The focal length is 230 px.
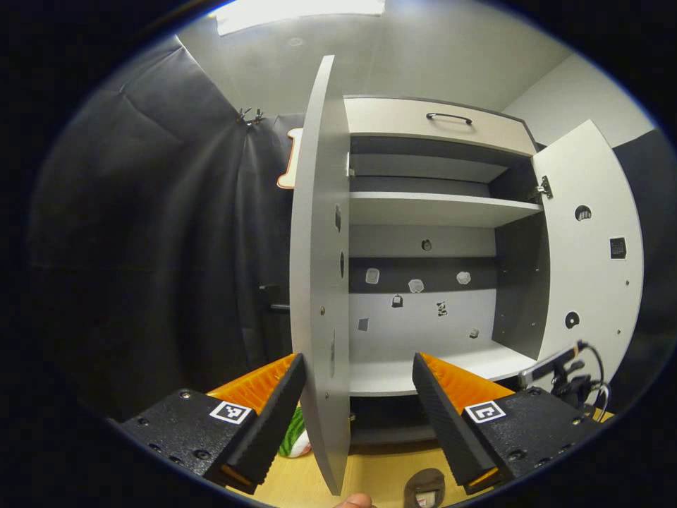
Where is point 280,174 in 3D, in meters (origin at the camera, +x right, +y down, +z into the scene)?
(-0.237, -0.358, 0.831)

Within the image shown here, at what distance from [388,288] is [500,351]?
0.445 meters

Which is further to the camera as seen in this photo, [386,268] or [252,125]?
[252,125]

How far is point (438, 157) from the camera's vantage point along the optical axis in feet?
1.800

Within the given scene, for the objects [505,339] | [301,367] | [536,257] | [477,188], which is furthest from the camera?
[477,188]

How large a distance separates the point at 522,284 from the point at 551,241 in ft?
0.601

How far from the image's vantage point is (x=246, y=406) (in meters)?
0.080

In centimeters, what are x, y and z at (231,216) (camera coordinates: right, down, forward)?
(-42.3, -16.5, 80.8)

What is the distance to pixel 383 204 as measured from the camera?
50.4 cm

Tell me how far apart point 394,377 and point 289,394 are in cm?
45.2

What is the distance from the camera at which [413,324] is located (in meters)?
0.667

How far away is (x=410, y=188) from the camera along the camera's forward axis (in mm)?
724

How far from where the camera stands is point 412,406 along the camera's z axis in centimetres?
52.2

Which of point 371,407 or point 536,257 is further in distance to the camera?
point 371,407

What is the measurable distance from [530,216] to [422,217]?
32.3 cm

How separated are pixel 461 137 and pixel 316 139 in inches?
18.24

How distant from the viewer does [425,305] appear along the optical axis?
2.179ft

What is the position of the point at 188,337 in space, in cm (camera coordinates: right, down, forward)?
(-47.8, 29.0, 54.8)

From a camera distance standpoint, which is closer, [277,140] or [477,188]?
[477,188]

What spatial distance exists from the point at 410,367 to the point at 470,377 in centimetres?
50.4

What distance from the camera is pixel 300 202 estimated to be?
0.167 metres

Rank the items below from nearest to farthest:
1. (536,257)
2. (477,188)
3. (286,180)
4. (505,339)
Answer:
(536,257), (505,339), (477,188), (286,180)

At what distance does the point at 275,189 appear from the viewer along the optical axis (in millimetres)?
830
